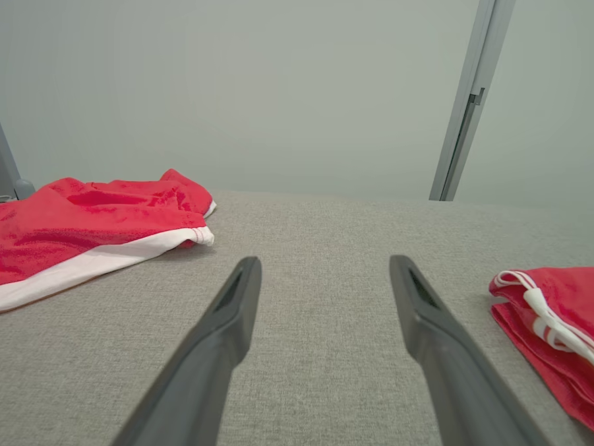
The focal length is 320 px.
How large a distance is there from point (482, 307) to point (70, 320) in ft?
1.056

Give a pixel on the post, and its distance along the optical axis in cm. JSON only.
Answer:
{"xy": [463, 103], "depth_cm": 68.2}

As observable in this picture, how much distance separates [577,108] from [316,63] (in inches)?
23.31

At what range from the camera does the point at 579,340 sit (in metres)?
0.180

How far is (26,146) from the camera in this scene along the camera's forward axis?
79.5 centimetres

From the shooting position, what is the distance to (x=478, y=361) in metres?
0.061

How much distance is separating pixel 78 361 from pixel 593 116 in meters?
0.992

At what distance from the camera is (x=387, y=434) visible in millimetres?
171

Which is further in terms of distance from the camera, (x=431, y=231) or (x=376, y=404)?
(x=431, y=231)

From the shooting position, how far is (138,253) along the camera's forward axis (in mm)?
308

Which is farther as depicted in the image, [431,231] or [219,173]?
[219,173]

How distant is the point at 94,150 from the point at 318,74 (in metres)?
0.536

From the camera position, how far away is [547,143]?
703 mm

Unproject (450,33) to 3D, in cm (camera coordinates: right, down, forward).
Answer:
(30.3, -37.6, 62.1)

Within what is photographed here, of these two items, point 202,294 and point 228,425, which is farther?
point 202,294

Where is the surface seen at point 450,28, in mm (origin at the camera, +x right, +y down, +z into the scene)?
(301, -384, 617)

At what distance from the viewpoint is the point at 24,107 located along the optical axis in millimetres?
752

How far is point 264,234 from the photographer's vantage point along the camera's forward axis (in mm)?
354
